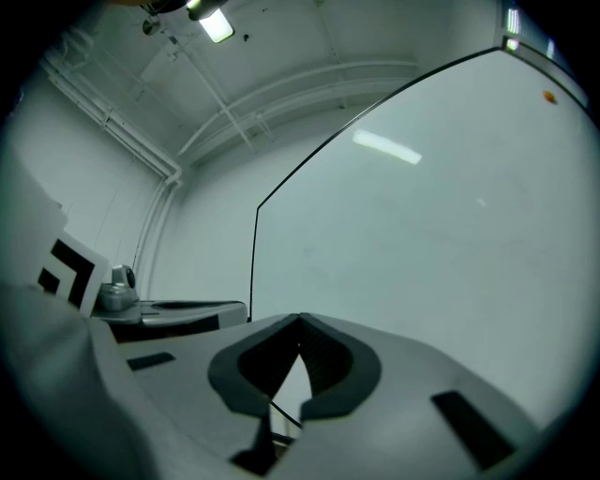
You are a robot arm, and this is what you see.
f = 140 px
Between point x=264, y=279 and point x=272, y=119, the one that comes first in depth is point x=264, y=279.
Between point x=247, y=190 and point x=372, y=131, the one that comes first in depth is point x=372, y=131.
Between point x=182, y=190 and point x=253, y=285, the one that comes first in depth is point x=253, y=285.
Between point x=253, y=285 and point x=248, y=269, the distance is 48.5 cm.
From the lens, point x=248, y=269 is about 103.5 cm away.
